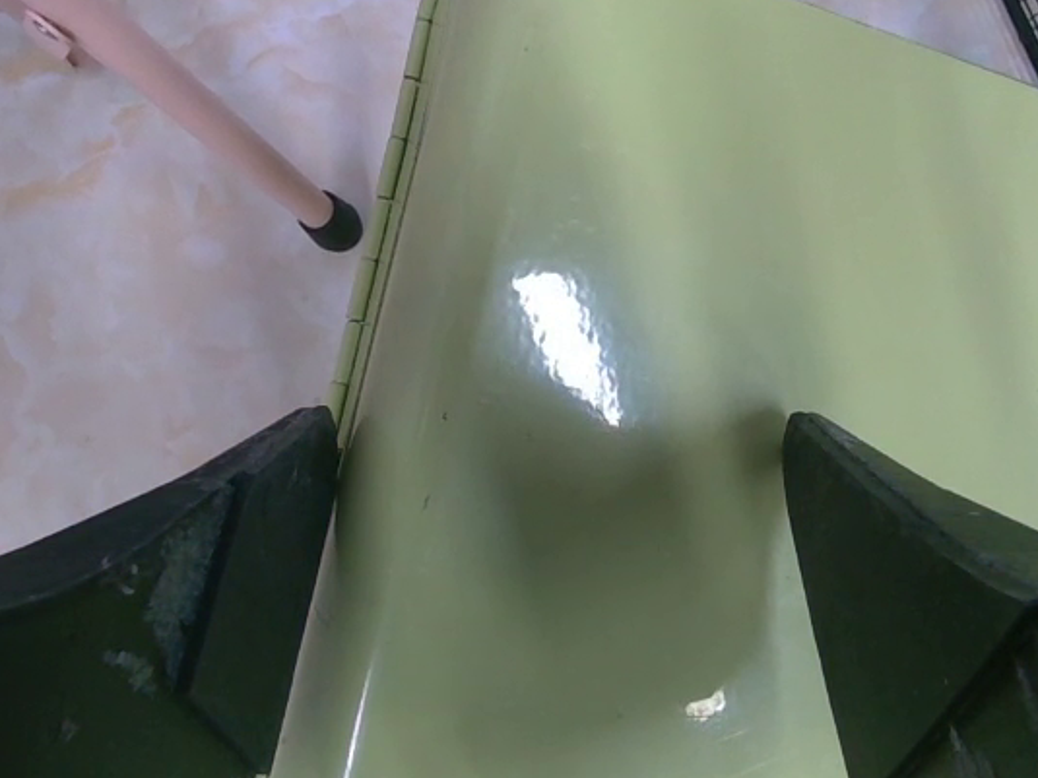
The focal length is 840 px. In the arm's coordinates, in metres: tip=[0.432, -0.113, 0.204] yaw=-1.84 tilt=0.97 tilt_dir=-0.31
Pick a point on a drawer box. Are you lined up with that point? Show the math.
Drawer box: at (687, 212)
Spot straight below the gripper: (553, 436)
Error right in the image ≈ 0.023 m
Error up in the image ≈ 0.038 m
Image right, in the arm's axes = (cos(yaw), sin(yaw)) = (cos(-1.84), sin(-1.84)) = (-0.266, -0.964)
Image up, in the arm's axes = (-sin(yaw), cos(yaw)) = (0.964, -0.266)
Move = error right × image right + error up × image up = 0.023 × (-0.266, -0.964) + 0.038 × (0.964, -0.266) = (0.031, -0.032) m
Target = tip + move = (0.432, -0.113) + (0.031, -0.032) = (0.463, -0.145) m
Length of the move = √(0.031² + (-0.032)²) = 0.045 m
Lined up (within 0.02 m)? 0.045 ≥ 0.02, so no
